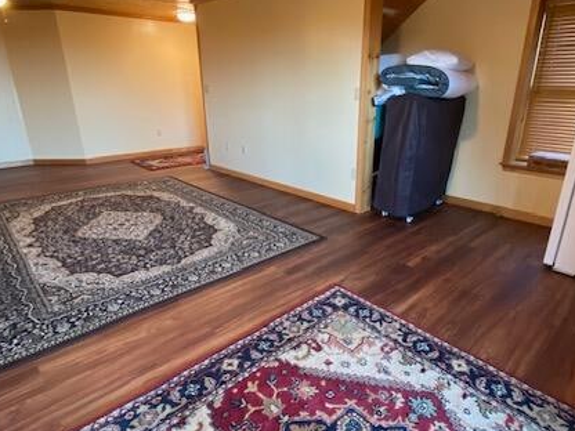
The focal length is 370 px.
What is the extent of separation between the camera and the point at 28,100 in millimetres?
5649

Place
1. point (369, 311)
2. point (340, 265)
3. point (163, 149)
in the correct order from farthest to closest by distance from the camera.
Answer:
point (163, 149) → point (340, 265) → point (369, 311)

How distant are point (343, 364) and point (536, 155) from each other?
282 cm

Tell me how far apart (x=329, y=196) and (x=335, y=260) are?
1277mm

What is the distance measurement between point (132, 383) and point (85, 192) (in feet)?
11.0

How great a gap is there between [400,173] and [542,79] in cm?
151

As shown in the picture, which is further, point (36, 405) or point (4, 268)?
point (4, 268)

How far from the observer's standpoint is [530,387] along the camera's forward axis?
5.00ft

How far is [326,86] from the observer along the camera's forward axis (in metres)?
3.53

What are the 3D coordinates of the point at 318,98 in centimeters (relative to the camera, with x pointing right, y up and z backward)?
(32, 116, -365)

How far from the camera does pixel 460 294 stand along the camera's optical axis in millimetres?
2206

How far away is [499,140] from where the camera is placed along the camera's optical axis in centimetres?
338

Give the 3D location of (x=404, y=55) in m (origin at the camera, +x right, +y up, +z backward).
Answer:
(1.19, 1.61, -3.64)

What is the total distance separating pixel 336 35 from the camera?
3.31 m

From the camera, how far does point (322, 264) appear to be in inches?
104

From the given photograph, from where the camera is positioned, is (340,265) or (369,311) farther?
(340,265)

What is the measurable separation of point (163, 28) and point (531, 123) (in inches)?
222

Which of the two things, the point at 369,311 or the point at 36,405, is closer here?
the point at 36,405

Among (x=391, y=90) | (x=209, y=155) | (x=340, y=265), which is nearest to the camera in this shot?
(x=340, y=265)

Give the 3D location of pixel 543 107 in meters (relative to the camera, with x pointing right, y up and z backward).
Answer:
(2.30, 0.97, -3.13)

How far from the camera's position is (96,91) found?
19.2 feet

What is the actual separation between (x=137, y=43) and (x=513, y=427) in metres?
6.68

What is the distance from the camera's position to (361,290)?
90.6 inches
